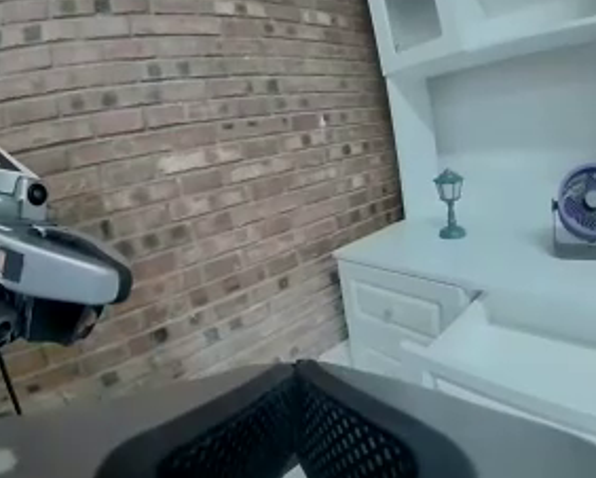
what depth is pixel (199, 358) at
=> 33.7 in.
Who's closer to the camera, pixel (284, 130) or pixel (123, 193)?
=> Pixel (123, 193).
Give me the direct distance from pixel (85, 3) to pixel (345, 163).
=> 36.1 in.
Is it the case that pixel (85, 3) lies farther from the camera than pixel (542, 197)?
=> No.
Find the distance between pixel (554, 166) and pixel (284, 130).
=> 35.9 in.
